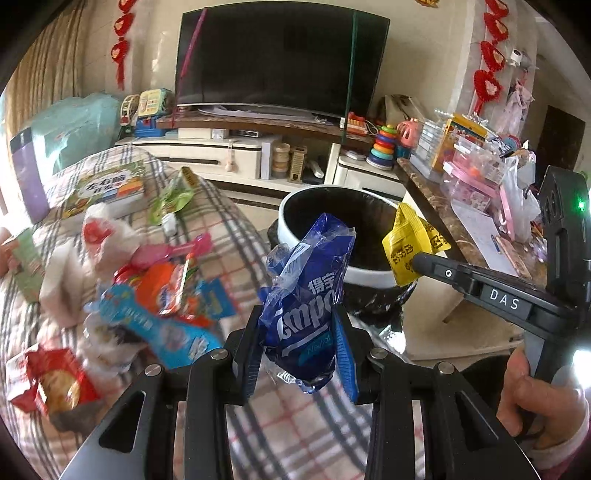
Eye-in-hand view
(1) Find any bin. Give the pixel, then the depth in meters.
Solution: (317, 206), 0.365 metres
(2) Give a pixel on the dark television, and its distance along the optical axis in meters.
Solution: (280, 59), 0.881 metres
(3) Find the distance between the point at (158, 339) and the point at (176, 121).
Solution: In the real scene, the point at (158, 339) and the point at (176, 121) are separated by 1.314 metres, point to point.
